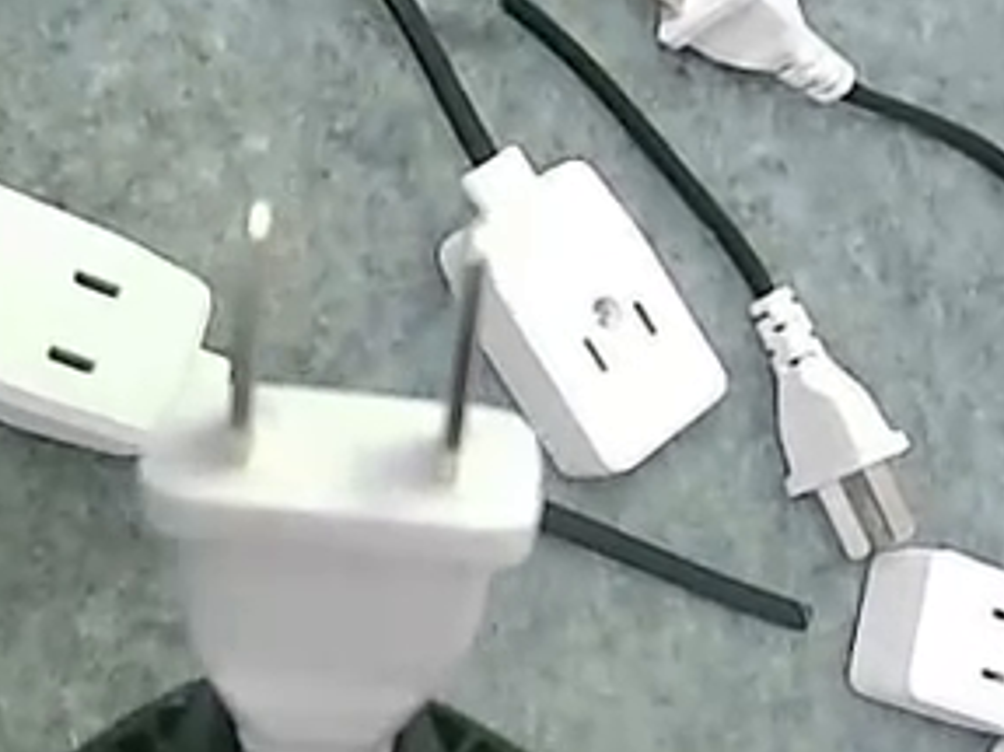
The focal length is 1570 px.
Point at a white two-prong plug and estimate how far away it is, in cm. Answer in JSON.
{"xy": [344, 526], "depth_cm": 10.3}
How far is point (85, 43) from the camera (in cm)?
25.2
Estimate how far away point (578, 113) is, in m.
0.292
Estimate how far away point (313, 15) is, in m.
0.269
